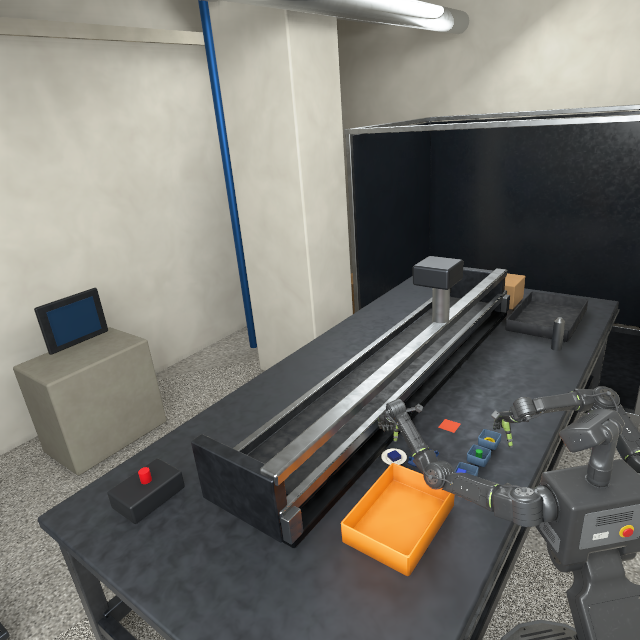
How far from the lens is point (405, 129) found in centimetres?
382.0

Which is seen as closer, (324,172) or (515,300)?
(515,300)

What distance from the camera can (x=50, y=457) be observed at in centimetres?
382.9

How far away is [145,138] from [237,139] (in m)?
1.038

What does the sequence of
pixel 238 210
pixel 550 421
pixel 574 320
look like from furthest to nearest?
pixel 238 210 > pixel 574 320 > pixel 550 421

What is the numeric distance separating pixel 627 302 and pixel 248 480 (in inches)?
177.22

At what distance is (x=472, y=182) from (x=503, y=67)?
44.18 inches

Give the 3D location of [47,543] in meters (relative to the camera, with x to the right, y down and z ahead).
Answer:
(-1.685, 1.382, 3.034)

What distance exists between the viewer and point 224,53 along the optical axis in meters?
3.703

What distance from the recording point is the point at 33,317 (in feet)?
12.847

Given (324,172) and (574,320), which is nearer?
(574,320)

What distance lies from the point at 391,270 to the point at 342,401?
3.349m

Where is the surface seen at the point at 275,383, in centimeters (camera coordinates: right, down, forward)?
(-25.7, 36.6, 283.0)

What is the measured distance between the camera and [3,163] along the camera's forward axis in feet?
11.664

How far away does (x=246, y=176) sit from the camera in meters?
4.025

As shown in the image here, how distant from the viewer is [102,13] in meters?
3.917

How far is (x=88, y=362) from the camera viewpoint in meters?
3.545

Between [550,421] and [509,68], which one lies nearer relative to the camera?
[550,421]

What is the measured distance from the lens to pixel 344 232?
4.289 m

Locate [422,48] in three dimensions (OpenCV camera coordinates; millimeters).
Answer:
(1104, -2923, 5283)

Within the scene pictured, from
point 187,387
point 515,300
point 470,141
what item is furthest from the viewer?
point 470,141

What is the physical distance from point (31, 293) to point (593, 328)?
4.106 metres

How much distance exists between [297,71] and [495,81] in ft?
8.367
